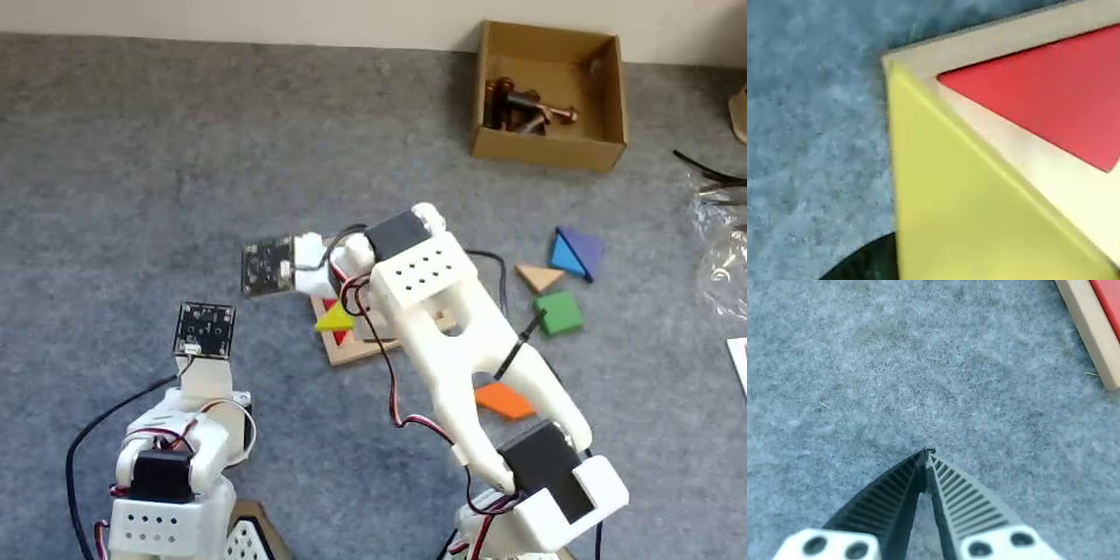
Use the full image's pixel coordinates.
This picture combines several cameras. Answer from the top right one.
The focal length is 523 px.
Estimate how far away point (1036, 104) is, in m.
0.169
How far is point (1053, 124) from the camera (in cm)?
17.2
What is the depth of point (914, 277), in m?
0.112
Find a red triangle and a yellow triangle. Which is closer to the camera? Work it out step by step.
Red triangle: pixel (1090, 97), depth ≈ 16.9 cm
Yellow triangle: pixel (974, 271), depth ≈ 11.1 cm
Comparison: 11.1 < 16.9
Closer to the camera: yellow triangle
